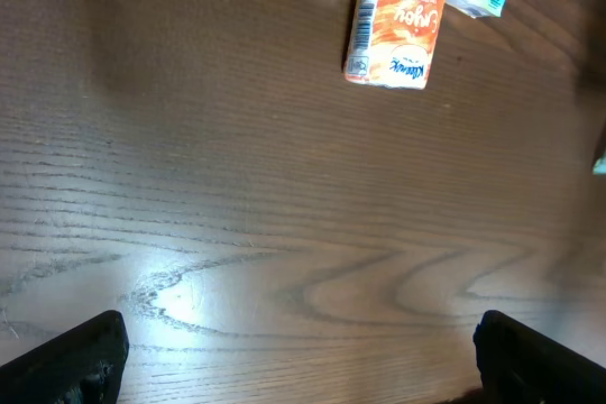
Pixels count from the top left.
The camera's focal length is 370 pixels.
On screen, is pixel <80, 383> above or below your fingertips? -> Below.
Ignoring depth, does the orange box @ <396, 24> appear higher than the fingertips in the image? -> Yes.
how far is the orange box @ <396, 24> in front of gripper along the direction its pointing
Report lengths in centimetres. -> 17.5 centimetres.
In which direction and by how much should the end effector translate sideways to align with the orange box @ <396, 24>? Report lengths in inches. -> 2.4 inches right.
